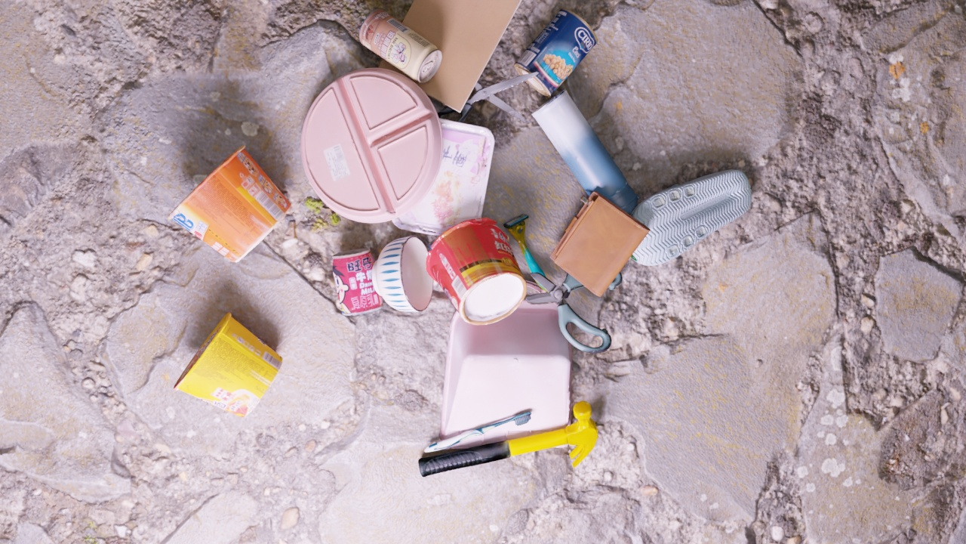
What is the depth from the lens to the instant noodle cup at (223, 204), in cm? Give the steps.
Opposite edges: (197, 238), (265, 173)
Physical span across the view: about 13.7 cm
Span in the image = sqrt((265 - 197)^2 + (238 - 173)^2) = 94 px
Focal length: about 690 px
Distance from the camera = focal length * physical span / span in the image = 690 * 13.7 / 94 = 100.6 cm
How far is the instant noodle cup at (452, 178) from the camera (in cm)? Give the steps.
Opposite edges: (479, 126), (429, 235)
Physical span across the view: about 18.5 cm
Span in the image = sqrt((479 - 429)^2 + (235 - 126)^2) = 120 px
Distance from the camera = focal length * physical span / span in the image = 690 * 18.5 / 120 = 106.4 cm
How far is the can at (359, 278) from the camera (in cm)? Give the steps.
Opposite edges: (349, 251), (360, 314)
Physical span across the view: about 9.9 cm
Span in the image = sqrt((360 - 349)^2 + (314 - 251)^2) = 64 px
Distance from the camera = focal length * physical span / span in the image = 690 * 9.9 / 64 = 106.7 cm
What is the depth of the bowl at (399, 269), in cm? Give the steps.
Opposite edges: (406, 236), (406, 312)
Physical span across the view: about 11.7 cm
Span in the image = 312 - 236 = 76 px
Distance from the camera = focal length * physical span / span in the image = 690 * 11.7 / 76 = 106.2 cm
